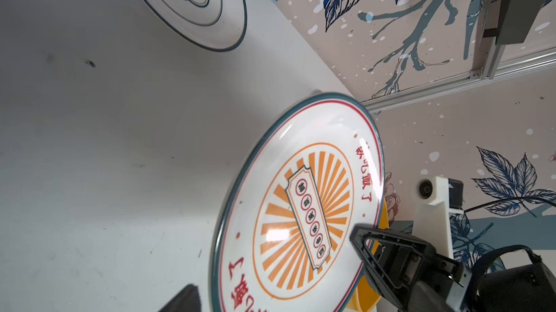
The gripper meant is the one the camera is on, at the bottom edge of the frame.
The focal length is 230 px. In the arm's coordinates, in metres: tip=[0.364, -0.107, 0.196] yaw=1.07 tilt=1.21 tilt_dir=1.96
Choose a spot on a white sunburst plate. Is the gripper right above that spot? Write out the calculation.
White sunburst plate: pixel (306, 190)
Going straight down, the gripper lands at: (224, 287)
Offset right in the image ≈ 0.051 m
Offset up in the image ≈ 0.055 m
Image right, in the arm's axes = (cos(yaw), sin(yaw)) = (cos(1.07), sin(1.07)) = (0.480, 0.877)
Image up, in the arm's axes = (-sin(yaw), cos(yaw)) = (-0.877, 0.480)
Move = offset right × image right + offset up × image up = 0.051 × (0.480, 0.877) + 0.055 × (-0.877, 0.480) = (-0.024, 0.071) m
Target = tip + move = (0.364, -0.107) + (-0.024, 0.071) = (0.340, -0.036) m
Length of the move = √((-0.024)² + 0.071²) = 0.075 m
Lined up (within 0.02 m)? 0.075 ≥ 0.02, so no
